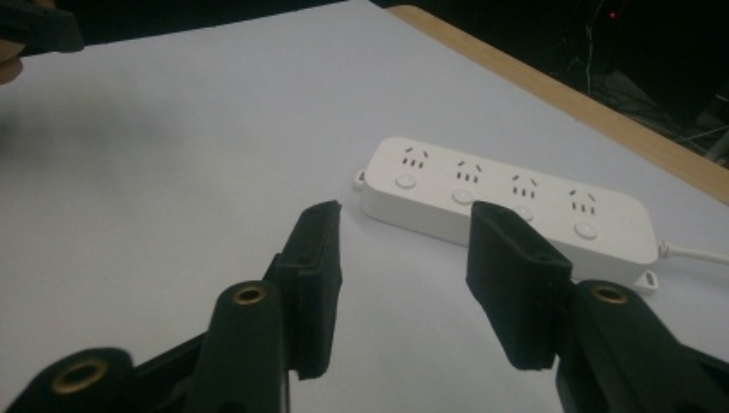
The spot at x=212, y=45 sits 46.9 cm from the camera.
From the look of it, the spot at x=119, y=128 is 34.2 cm from the camera.
The estimated distance from the spot at x=279, y=217 to the spot at x=133, y=200 is 11.3 cm.
The estimated depth of the spot at x=556, y=97 from the camera is 47.1 cm.
The camera sees the spot at x=133, y=200 at a depth of 28.3 cm.
